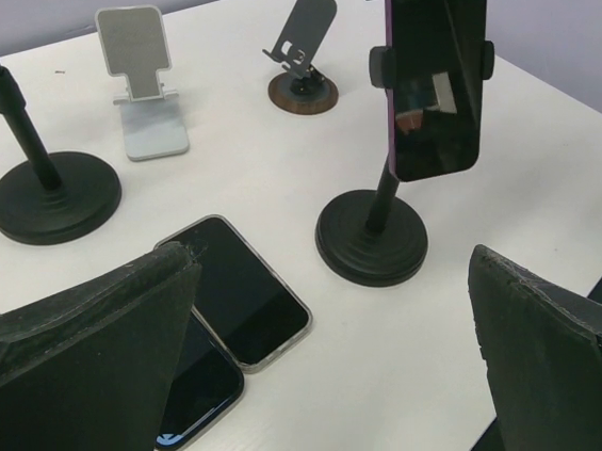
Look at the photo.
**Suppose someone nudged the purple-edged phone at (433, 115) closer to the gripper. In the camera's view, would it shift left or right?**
left

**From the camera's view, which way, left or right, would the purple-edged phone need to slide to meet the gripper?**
left

